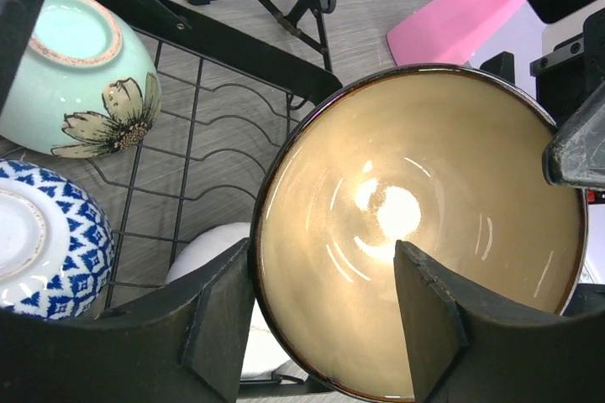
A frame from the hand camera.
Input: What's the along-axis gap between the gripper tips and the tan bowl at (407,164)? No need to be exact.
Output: 3 cm
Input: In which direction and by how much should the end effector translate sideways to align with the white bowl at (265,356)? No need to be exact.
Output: left 4 cm
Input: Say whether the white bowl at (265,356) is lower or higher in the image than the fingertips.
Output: lower
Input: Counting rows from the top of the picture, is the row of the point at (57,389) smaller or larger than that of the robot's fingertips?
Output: larger
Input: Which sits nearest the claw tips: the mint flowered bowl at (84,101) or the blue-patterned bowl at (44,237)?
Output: the blue-patterned bowl
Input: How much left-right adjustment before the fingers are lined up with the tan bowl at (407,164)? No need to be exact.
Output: right 4 cm
